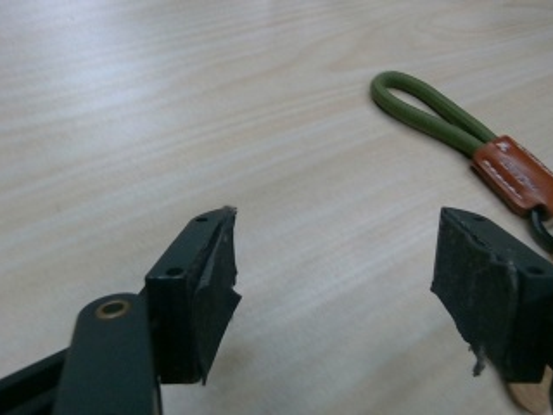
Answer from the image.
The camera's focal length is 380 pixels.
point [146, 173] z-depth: 15.1 cm
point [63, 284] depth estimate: 12.4 cm
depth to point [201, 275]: 7.5 cm
